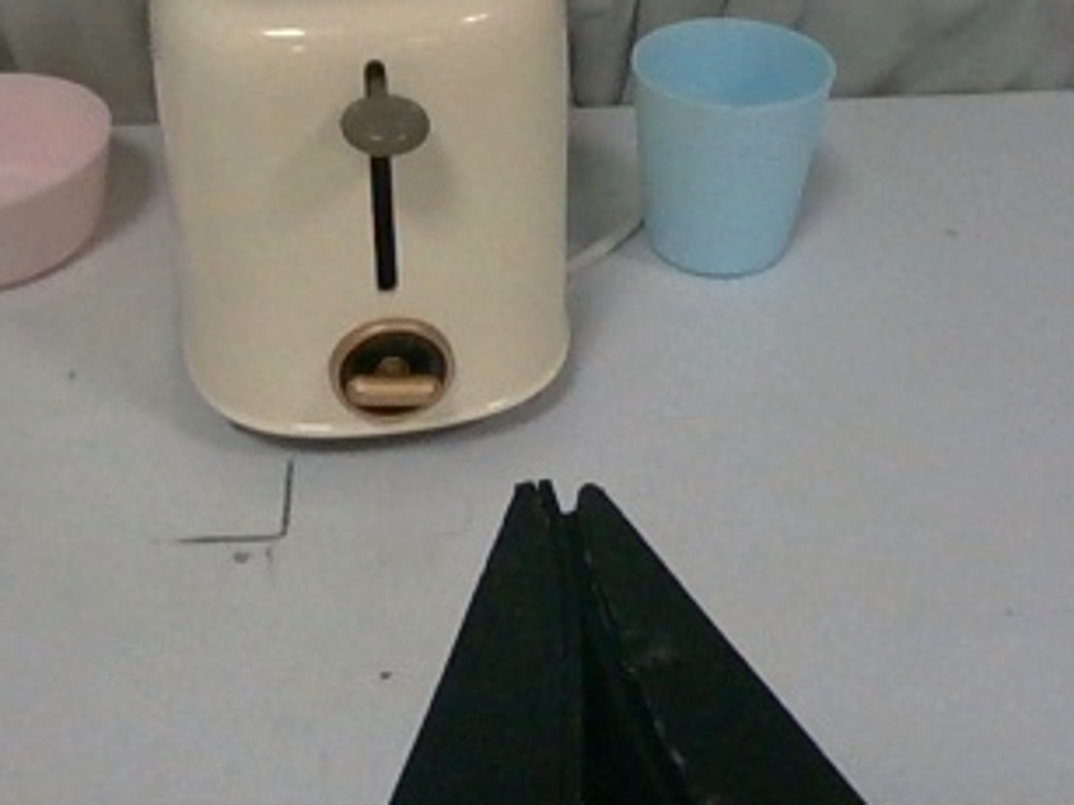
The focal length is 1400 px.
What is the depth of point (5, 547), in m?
0.43
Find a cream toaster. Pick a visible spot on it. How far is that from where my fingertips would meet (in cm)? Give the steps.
Where the fingertips would meet: at (499, 512), depth ≈ 10.0 cm
Cream toaster: at (362, 103), depth ≈ 37.8 cm
Ahead = object depth - fingertip depth = 37.8 - 10.0 = 27.8 cm
Right of the fingertips ≈ -1.5 cm
Down from the fingertips ≈ -4.8 cm
Straight-line distance = √(ahead² + right² + down²) = √(27.8² + (-1.5)² + (-4.8)²) = 28.3 cm
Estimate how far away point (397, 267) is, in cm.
41.9
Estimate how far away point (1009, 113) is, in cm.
66.9
